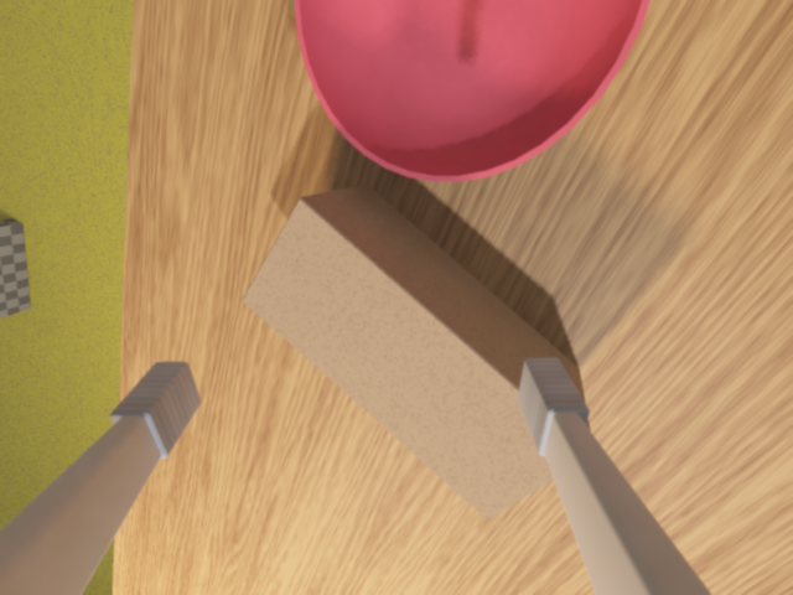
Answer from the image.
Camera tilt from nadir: 28 degrees
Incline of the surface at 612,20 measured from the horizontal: 55 degrees
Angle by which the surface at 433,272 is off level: 90 degrees
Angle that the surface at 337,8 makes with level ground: 47 degrees
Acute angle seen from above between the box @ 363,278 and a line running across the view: 37 degrees
